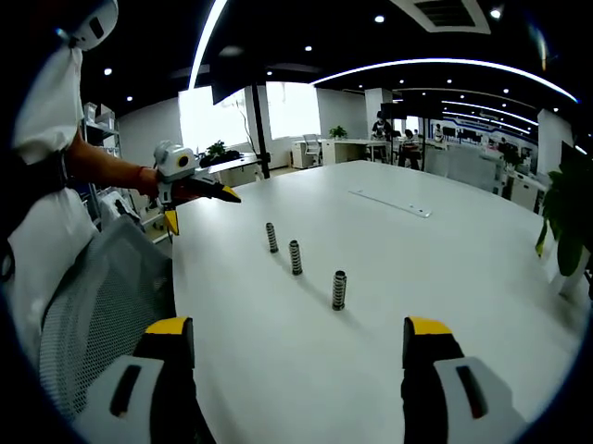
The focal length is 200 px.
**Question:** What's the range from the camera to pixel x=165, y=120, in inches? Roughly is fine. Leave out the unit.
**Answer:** 123

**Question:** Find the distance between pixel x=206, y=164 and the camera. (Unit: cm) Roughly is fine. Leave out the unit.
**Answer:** 215

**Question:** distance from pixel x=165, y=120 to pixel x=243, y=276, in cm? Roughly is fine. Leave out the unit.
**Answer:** 478

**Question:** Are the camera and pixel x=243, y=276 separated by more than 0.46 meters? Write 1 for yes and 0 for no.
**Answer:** 0

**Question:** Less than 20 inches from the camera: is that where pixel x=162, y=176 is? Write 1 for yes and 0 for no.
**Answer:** 1

